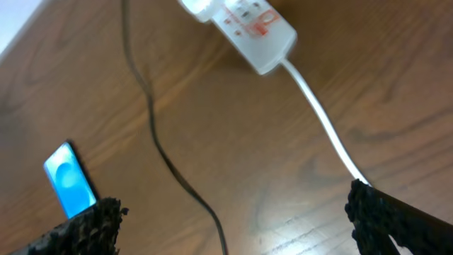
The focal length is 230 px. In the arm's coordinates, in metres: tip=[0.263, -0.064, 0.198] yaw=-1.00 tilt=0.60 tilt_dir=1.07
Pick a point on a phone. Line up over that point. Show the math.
Phone: at (78, 197)
Going straight down, the gripper lands at: (275, 167)
Error right in the image ≈ -0.328 m
Error up in the image ≈ -0.061 m
Image right, in the arm's axes = (cos(yaw), sin(yaw)) = (cos(-1.00), sin(-1.00)) = (0.540, -0.841)
Image up, in the arm's axes = (-sin(yaw), cos(yaw)) = (0.841, 0.540)
Move = error right × image right + error up × image up = -0.328 × (0.540, -0.841) + (-0.061) × (0.841, 0.540) = (-0.228, 0.243) m
Target = tip + move = (0.263, -0.064) + (-0.228, 0.243) = (0.035, 0.179) m
Distance to move = √((-0.228)² + 0.243²) = 0.333 m
Lined up before moving (within 0.02 m)? 0.333 ≥ 0.02, so no
